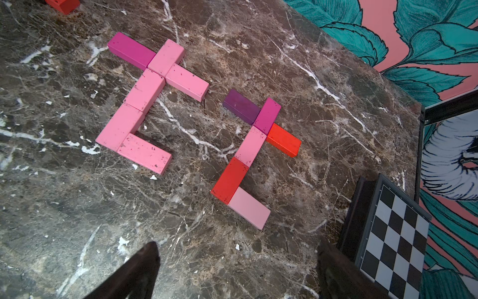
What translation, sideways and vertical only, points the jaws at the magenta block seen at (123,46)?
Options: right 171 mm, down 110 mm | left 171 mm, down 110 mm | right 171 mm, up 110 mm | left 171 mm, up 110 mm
left 171 mm, up 110 mm
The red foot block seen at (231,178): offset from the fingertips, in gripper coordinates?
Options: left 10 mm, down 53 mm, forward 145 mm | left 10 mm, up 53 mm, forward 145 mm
left 10 mm, down 53 mm, forward 145 mm
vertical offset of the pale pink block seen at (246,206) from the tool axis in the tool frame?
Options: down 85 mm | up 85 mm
down 85 mm
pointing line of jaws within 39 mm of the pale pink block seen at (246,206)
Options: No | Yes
No
